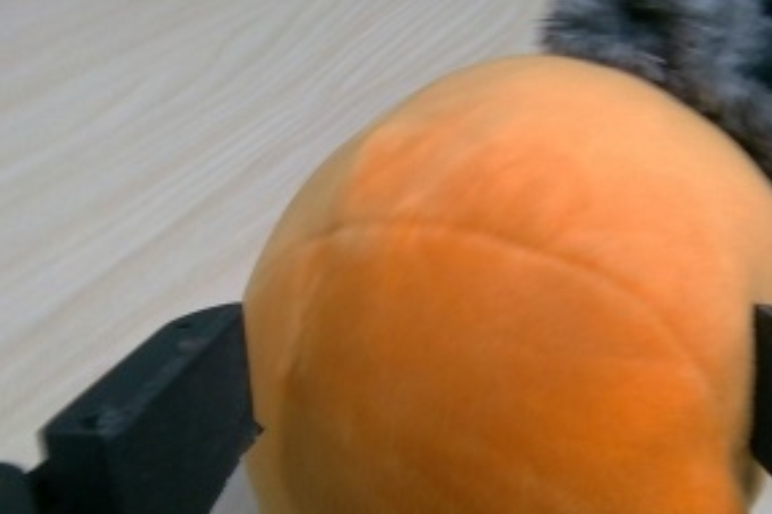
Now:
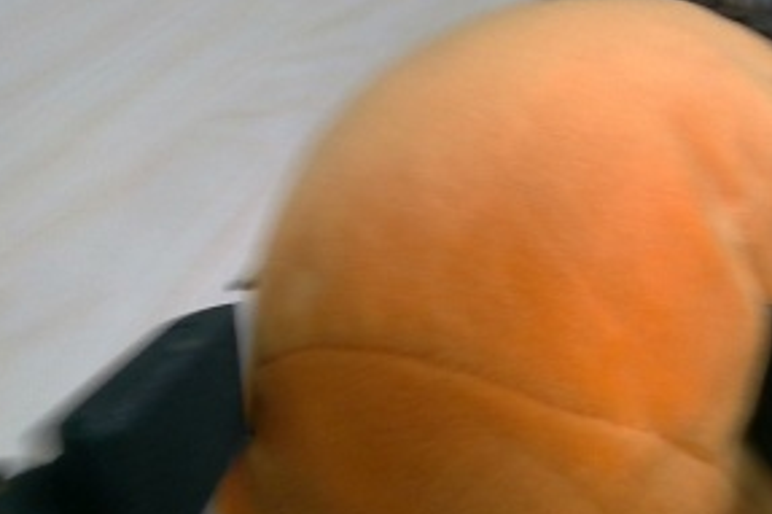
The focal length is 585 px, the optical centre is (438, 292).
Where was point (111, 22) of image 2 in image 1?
[204, 129]
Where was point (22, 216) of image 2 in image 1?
[123, 298]
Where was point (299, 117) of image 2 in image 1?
hidden
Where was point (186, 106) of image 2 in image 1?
[266, 202]
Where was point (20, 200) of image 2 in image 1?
[122, 283]
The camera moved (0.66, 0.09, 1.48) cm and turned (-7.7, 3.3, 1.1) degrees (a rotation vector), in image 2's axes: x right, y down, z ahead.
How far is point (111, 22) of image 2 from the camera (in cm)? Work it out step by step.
Match in image 1: (204, 129)
Lens distortion: small
Without the rotation = (204, 129) rotated by (7.7, -3.3, -1.1) degrees = (147, 40)
Parallax in x = 147 - 111 = 36 px
Pixels from centre = 147 - 438 = -291 px
Depth = (focal length × move right - pixels from centre × move ahead) / parallax = (585 × 0.66 - (-291) × 1.48) / 36 = (386.1 - (-430.68)) / 36 = 816.78 / 36 = 22.7 cm
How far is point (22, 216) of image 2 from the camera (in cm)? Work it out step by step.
Match in image 1: (123, 298)
Lens distortion: small
Without the rotation = (123, 298) rotated by (7.7, -3.3, -1.1) degrees = (75, 225)
Parallax in x = 75 - 22 = 53 px
Pixels from centre = 75 - 438 = -363 px
Depth = (focal length × move right - pixels from centre × move ahead) / parallax = (585 × 0.66 - (-363) × 1.48) / 53 = (386.1 - (-537.24)) / 53 = 923.34 / 53 = 17.4 cm
